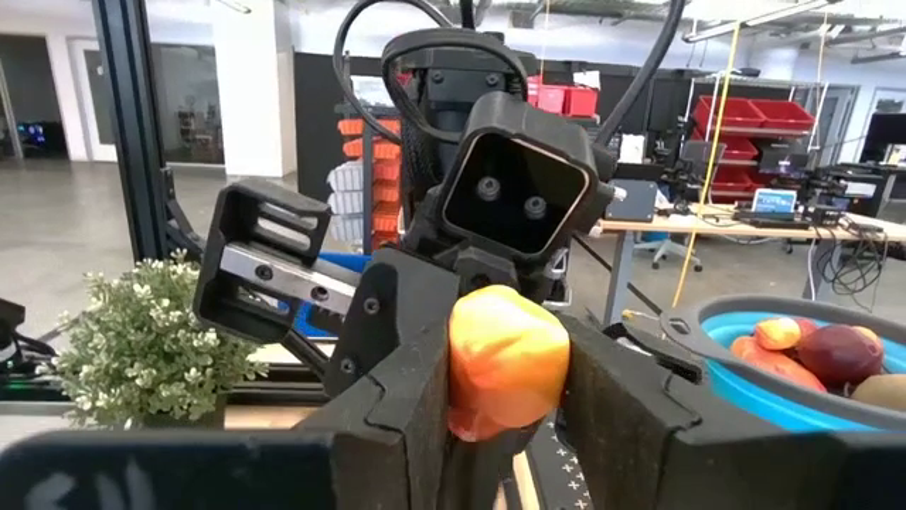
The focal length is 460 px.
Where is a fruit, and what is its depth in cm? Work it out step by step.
Location: (841, 353)
Edge pixels: (840, 325), (840, 386)
Span in pixels = 386 - 325 = 61 px
Real span ≈ 4.7 cm
Distance from the camera = focal length * real span / span in pixels = 460 * 4.7 / 61 = 35.4 cm
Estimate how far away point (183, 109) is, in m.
4.655
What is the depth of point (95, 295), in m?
0.414
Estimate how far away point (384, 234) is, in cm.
258.5
